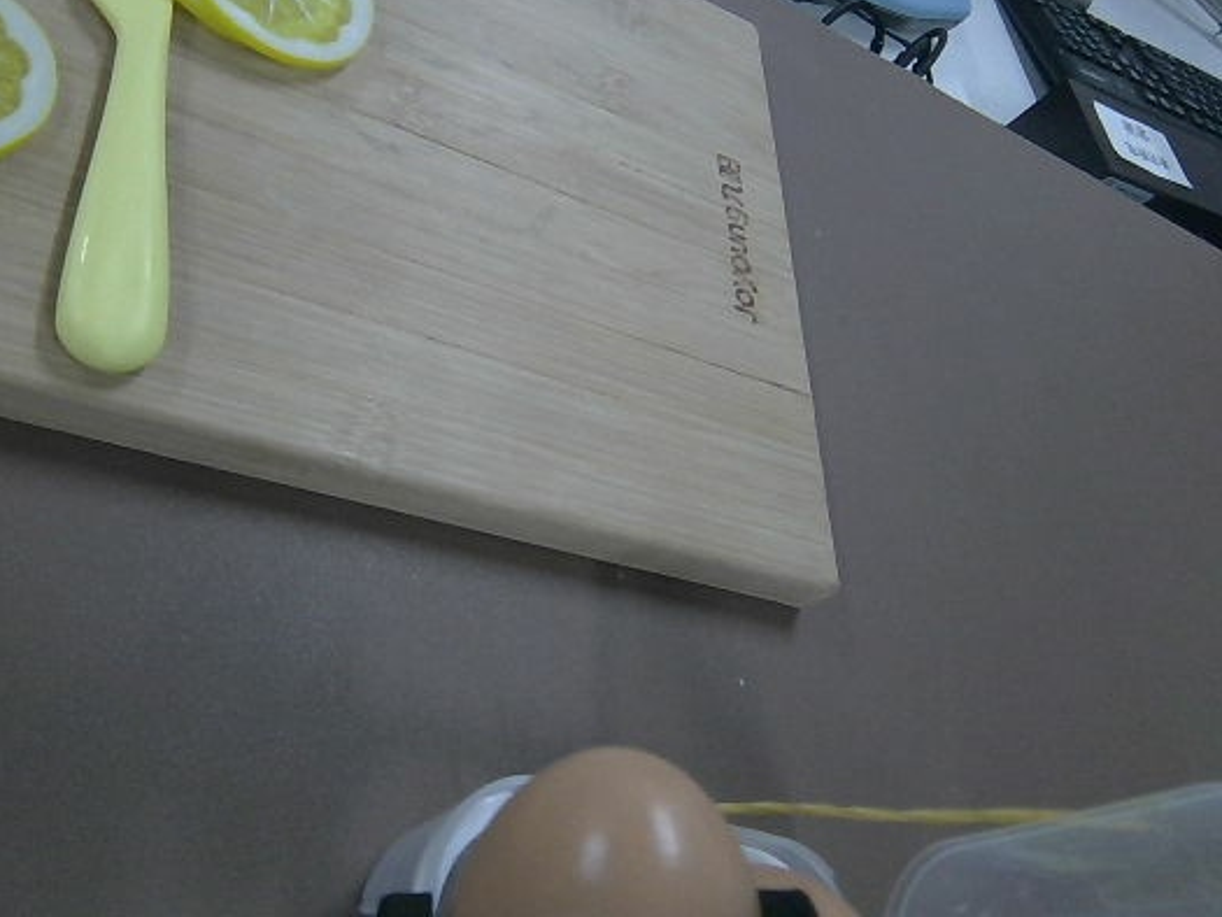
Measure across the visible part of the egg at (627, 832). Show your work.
Real span ≈ 3.7 cm
Edge pixels: (485, 832), (732, 832)
Span in the image = 732 - 485 = 247 px
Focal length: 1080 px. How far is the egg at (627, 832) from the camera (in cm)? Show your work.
Depth = focal length · real span / span in the image = 1080 · 3.7 / 247 = 16.2 cm
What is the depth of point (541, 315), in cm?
29.6
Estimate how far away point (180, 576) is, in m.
0.230
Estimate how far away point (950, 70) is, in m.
0.758
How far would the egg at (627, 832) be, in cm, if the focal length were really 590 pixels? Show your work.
Depth = focal length · real span / span in the image = 590 · 3.7 / 247 = 8.8 cm
